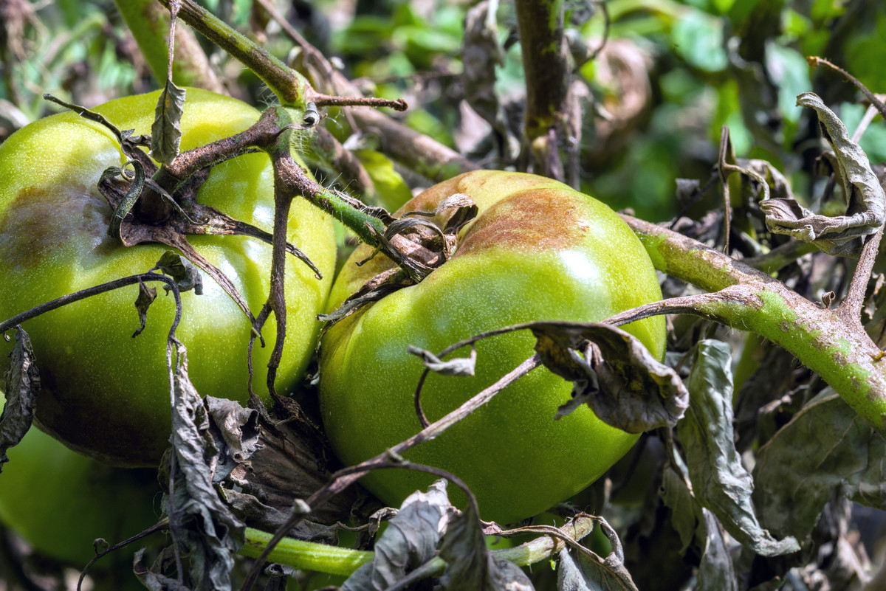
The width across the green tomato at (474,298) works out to 76 millimetres.
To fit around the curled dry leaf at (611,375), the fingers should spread 20 millimetres.
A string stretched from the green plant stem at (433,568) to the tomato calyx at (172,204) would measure 99 millimetres.
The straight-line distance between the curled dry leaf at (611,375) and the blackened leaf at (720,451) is 49 millimetres.
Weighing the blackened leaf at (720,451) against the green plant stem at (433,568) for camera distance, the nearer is the green plant stem.
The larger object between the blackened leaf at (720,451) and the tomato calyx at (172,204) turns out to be the tomato calyx.
